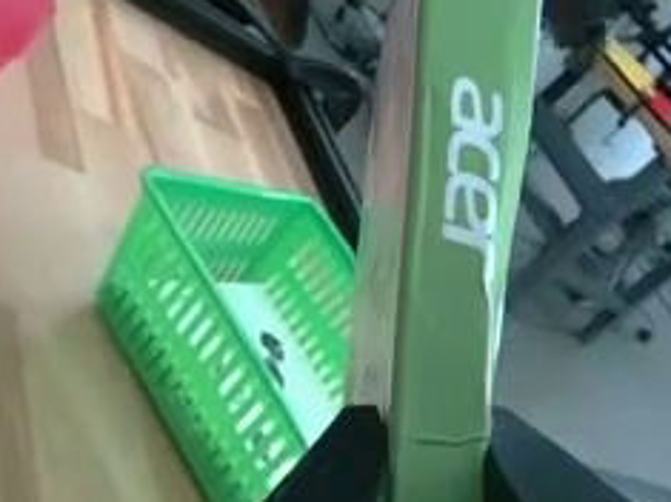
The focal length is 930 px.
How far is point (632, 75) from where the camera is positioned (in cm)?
335.0

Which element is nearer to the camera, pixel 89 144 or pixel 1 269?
pixel 1 269

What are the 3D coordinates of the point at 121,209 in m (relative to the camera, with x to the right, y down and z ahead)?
(-0.096, -0.018, 0.420)

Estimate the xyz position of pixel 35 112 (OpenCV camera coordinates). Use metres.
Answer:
(-0.135, -0.062, 0.425)

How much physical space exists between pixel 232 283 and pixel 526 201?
10.540 feet

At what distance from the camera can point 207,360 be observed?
32.0 cm

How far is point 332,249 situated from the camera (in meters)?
0.41

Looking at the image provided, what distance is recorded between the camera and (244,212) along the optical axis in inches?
15.35

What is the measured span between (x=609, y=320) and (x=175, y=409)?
3526 millimetres

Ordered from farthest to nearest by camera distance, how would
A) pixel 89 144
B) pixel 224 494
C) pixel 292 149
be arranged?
pixel 292 149
pixel 89 144
pixel 224 494

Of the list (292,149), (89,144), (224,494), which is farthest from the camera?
(292,149)

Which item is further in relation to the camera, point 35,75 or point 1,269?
point 35,75

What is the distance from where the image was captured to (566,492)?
0.08 metres

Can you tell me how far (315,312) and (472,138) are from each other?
31.4 centimetres

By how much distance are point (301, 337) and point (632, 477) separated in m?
2.72

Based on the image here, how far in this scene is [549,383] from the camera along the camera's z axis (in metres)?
2.96

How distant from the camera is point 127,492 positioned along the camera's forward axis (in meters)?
0.30

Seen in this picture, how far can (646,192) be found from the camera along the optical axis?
125.97 inches

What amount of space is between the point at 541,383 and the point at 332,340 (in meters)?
2.65

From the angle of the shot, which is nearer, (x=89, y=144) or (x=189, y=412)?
(x=189, y=412)

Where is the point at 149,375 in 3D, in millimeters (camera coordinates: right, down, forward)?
(-68, 46, 341)

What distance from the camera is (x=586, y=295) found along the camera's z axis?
11.363ft

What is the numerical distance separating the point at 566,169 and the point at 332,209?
111.49 inches
